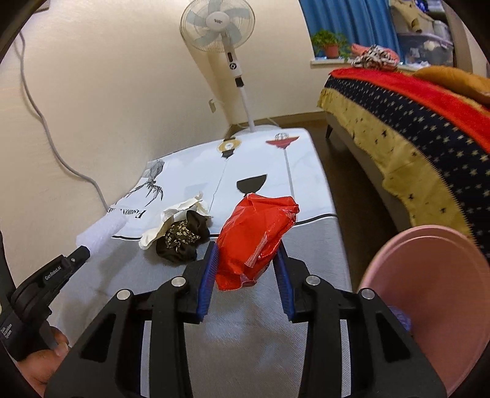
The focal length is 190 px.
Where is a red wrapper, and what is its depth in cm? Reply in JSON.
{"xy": [255, 235], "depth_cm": 11.1}
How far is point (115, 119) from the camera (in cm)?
40.3
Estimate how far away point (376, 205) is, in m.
0.651
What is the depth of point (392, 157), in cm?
33.1
